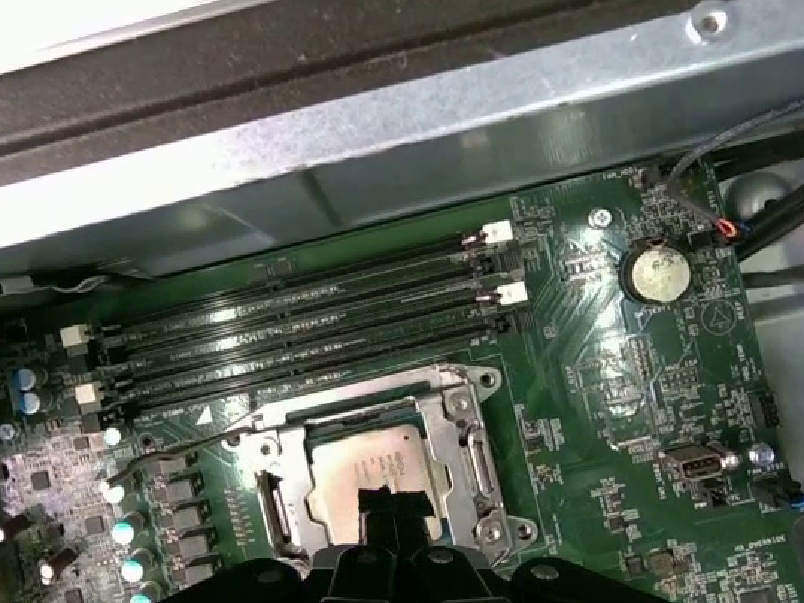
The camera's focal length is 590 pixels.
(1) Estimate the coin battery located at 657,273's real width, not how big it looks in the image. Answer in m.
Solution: 0.024 m
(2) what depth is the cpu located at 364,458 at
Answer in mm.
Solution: 204 mm
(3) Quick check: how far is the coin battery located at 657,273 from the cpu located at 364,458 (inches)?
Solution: 4.7 in
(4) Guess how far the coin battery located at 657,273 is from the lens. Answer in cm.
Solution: 20.2 cm
